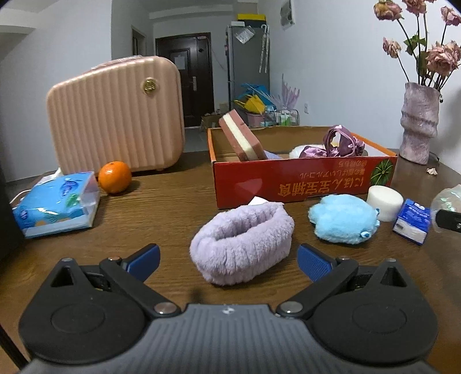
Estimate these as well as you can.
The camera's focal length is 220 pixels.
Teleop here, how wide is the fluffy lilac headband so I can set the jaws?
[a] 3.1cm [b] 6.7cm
[b]

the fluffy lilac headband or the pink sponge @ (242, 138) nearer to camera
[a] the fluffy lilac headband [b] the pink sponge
[a]

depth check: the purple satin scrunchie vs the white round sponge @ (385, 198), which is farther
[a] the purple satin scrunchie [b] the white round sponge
[a]

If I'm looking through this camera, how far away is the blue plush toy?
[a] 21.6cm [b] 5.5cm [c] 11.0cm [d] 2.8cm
[a]

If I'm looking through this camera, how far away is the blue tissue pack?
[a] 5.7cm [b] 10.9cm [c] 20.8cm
[c]

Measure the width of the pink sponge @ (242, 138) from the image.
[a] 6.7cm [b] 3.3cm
[b]

